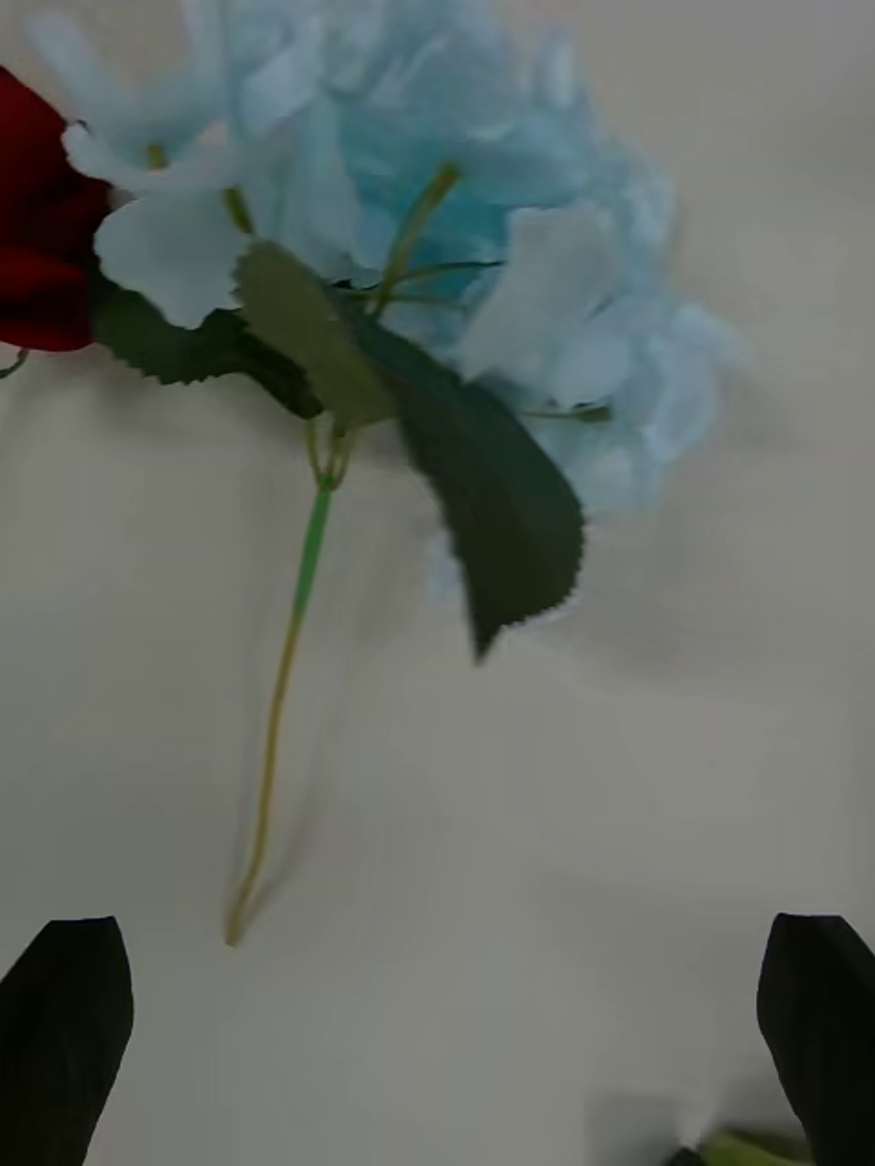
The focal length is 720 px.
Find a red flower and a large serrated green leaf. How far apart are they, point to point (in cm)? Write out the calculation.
Red flower: at (46, 221), depth ≈ 20.3 cm
Large serrated green leaf: at (132, 330), depth ≈ 20.4 cm
Difference across the image ≈ 3.9 cm
Depth difference = 20.4 − 20.3 = 0.1 cm
Straight-line distance = √(difference across the image² + depth difference²) = √(3.9² + 0.1²) = 3.9 cm
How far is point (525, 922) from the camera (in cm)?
25.9
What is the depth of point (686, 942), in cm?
24.7
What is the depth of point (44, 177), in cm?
19.6
